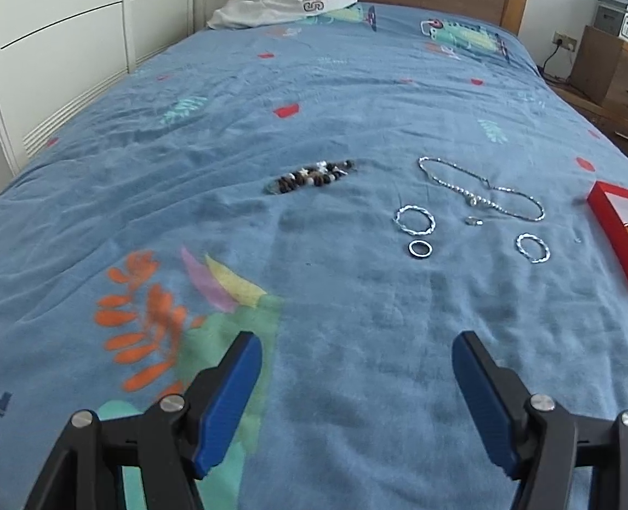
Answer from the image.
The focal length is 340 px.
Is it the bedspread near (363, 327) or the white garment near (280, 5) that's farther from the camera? the white garment
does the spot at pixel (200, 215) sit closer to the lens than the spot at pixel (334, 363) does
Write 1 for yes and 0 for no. 0
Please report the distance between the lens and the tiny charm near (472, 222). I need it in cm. approx. 32.5 centimetres
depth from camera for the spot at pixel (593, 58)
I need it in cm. approx. 113.8 centimetres
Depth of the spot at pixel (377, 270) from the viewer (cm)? approx. 28.4 centimetres
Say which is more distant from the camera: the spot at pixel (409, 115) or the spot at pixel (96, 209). the spot at pixel (409, 115)
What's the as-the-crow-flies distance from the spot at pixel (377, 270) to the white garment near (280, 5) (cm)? approx. 132.3 centimetres
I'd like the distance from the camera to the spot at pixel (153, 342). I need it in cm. approx. 23.8 centimetres
